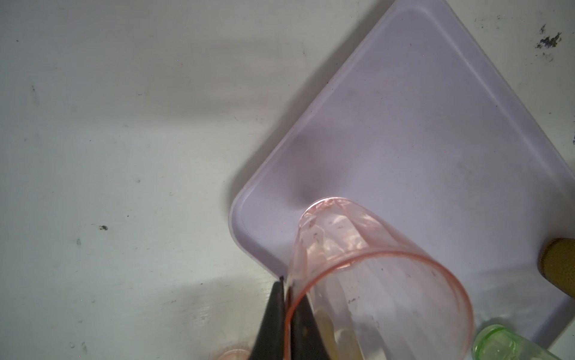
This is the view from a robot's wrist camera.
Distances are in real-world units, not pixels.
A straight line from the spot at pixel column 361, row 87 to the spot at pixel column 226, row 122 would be 12.4 cm long.
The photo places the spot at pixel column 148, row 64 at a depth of 16.5 cm.
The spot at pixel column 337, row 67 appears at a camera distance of 18.0 cm.
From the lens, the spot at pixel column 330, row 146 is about 18.7 cm away.
